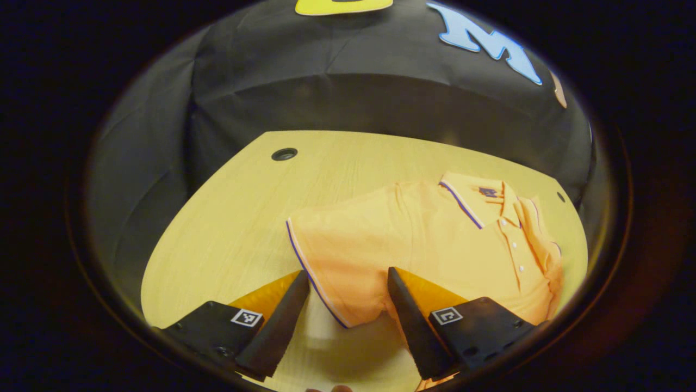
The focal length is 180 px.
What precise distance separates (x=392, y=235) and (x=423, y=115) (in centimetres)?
38.1

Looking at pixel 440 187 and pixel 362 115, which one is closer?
pixel 440 187

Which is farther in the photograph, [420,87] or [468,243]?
[420,87]

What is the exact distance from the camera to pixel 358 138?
0.36 metres

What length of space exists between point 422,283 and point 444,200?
6.00 inches

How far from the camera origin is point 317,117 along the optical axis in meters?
0.43

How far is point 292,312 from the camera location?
0.09 metres

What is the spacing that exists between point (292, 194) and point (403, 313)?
19.7cm

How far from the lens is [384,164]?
11.01 inches

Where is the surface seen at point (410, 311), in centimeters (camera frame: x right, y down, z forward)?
(3.7, 7.6, 7.9)

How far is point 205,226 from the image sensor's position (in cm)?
17.2

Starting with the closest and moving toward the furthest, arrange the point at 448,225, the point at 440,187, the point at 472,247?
the point at 472,247 < the point at 448,225 < the point at 440,187

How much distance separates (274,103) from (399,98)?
353mm

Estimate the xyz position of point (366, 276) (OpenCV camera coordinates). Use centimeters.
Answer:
(1.6, 7.9, 14.2)

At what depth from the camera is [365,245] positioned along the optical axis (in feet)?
0.55

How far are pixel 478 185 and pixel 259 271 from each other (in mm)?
344

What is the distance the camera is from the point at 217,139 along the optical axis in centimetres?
52.1

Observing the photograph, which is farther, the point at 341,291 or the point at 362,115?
the point at 362,115

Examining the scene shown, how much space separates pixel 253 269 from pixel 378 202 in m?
0.17

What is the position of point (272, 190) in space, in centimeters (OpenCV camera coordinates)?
(-10.6, -1.4, 22.6)

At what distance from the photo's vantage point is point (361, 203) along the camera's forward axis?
0.21 meters

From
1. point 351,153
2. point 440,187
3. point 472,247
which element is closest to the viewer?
point 472,247

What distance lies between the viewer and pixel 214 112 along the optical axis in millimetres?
434
